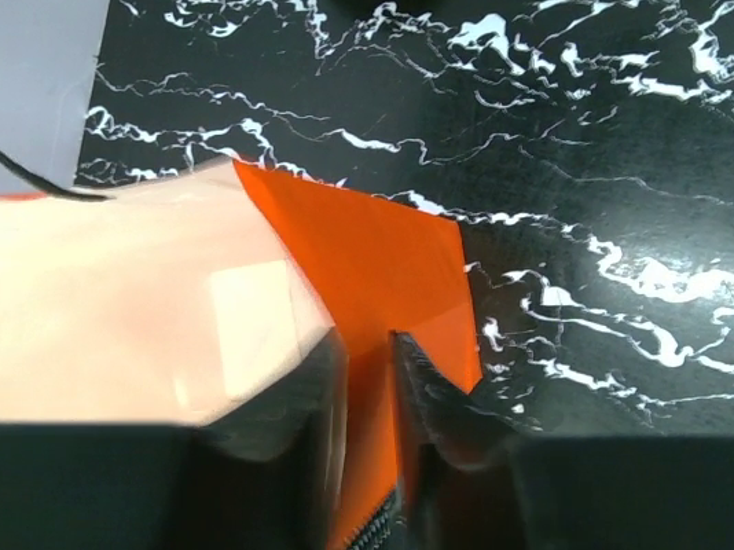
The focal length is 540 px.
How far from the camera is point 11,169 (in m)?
0.459

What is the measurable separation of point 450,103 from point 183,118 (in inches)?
9.26

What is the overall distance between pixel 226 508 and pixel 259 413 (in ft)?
0.160

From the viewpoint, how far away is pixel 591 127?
1.133 feet

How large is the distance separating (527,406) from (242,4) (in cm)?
38.7

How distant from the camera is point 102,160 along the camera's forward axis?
499 mm

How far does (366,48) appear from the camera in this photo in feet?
1.321

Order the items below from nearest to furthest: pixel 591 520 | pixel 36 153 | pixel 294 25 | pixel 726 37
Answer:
1. pixel 591 520
2. pixel 726 37
3. pixel 294 25
4. pixel 36 153

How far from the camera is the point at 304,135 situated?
422 mm

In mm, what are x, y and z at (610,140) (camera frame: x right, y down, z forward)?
(158, -87, 341)

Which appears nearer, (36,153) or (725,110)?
(725,110)

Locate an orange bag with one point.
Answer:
[374, 267]

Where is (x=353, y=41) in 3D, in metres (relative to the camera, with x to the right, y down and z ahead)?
(-0.010, -0.178, 0.406)

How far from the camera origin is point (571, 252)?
1.152ft

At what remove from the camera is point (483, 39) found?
0.371 m

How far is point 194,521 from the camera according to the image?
1.25 inches

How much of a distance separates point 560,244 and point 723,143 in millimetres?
112

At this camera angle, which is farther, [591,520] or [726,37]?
[726,37]
